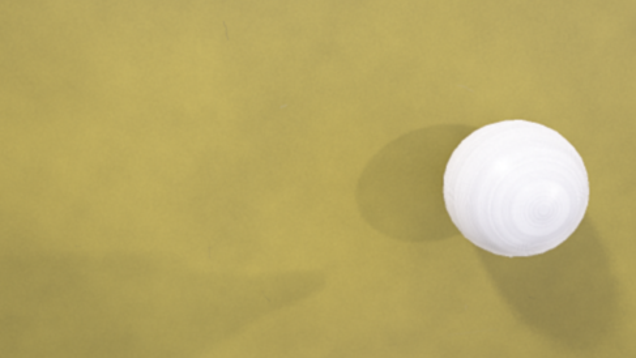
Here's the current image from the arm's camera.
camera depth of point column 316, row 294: 19.3 centimetres
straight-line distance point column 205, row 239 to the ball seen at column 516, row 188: 12.5 centimetres
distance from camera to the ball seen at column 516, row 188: 13.0 centimetres
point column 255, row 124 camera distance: 17.4 centimetres
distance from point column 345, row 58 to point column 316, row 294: 10.2 centimetres
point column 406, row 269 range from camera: 18.9 centimetres
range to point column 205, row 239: 18.8 centimetres
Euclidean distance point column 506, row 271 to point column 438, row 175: 5.5 centimetres
